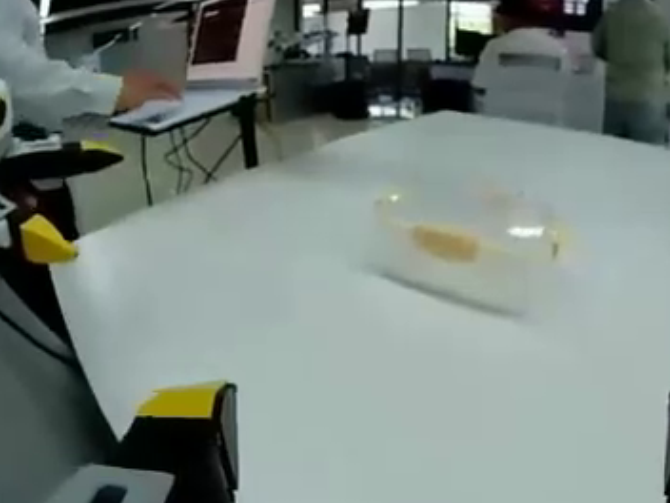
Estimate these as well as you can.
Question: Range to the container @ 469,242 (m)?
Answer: approximately 0.324 meters

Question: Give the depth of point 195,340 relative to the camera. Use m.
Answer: approximately 0.357 meters

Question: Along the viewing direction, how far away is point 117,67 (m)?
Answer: approximately 4.872 meters

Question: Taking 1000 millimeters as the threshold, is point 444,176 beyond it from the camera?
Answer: no

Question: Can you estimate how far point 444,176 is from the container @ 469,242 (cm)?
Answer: approximately 39.0 centimeters

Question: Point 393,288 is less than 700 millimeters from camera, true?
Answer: yes

